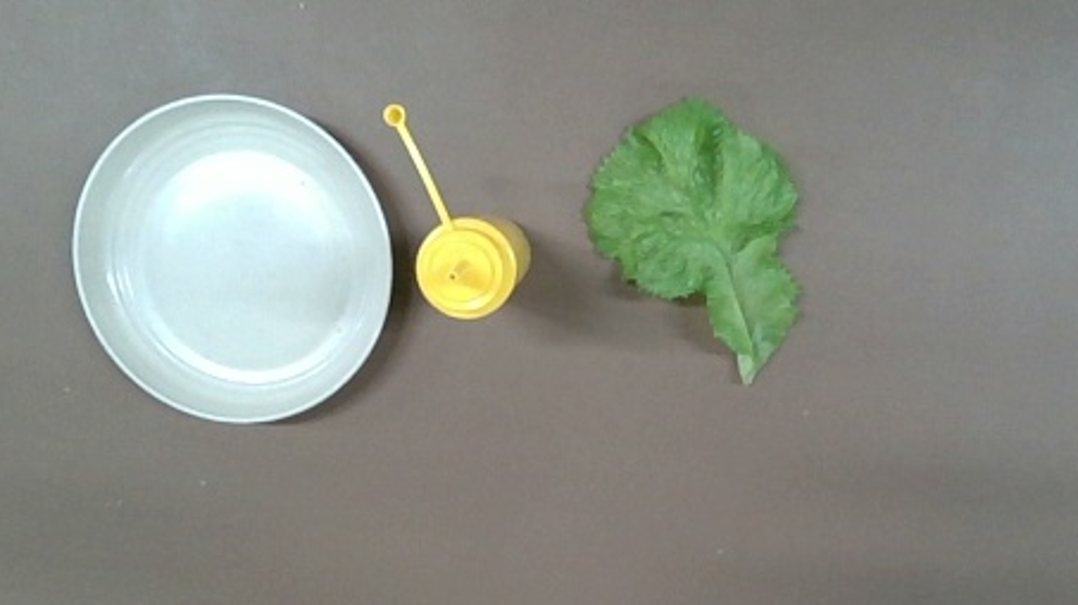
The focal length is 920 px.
[request] the leaf broader than 100 mm
Yes or no?
[reply] Yes.
[request] Tell me the distance from the camera to the leaf.
[reply] 550 mm.
